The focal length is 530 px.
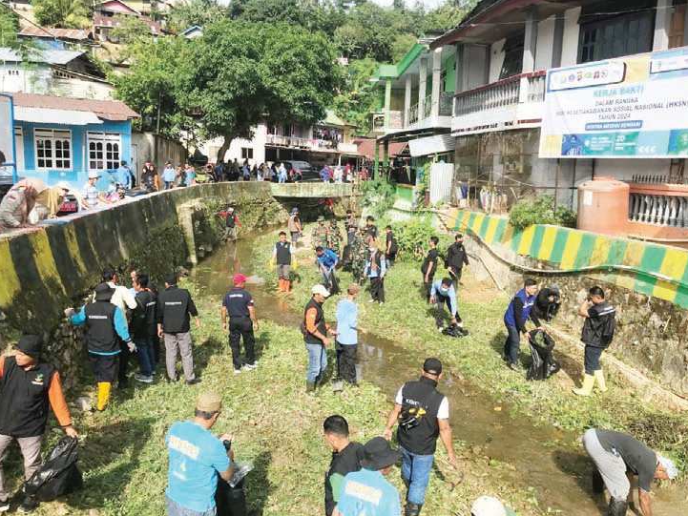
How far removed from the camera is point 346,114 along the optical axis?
55.8 meters

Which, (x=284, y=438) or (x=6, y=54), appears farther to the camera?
(x=6, y=54)

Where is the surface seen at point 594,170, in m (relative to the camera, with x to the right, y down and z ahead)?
(6.89, -2.41, 14.49)

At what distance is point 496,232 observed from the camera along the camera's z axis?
1477 centimetres

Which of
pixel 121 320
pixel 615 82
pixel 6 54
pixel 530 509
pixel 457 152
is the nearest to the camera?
pixel 530 509

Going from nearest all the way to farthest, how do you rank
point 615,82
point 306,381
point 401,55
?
point 306,381 → point 615,82 → point 401,55

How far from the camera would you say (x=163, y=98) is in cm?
3160

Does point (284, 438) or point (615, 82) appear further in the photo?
point (615, 82)

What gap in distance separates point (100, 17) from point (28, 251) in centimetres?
6064

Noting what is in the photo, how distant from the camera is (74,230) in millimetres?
9416

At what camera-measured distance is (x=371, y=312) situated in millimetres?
13344

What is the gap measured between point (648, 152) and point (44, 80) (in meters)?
28.2

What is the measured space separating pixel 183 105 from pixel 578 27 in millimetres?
21395

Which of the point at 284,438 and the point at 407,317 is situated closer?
the point at 284,438

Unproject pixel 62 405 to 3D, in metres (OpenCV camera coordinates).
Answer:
(-2.70, 1.42, 5.11)

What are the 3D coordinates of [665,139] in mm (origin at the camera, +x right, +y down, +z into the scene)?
(7122, -2619, 11681)

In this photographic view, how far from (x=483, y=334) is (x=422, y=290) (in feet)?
10.1

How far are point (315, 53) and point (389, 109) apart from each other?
5605mm

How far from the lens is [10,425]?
496cm

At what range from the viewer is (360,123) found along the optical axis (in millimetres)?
55673

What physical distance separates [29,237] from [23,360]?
334cm

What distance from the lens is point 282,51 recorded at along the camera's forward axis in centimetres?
2974

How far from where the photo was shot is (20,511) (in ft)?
16.5
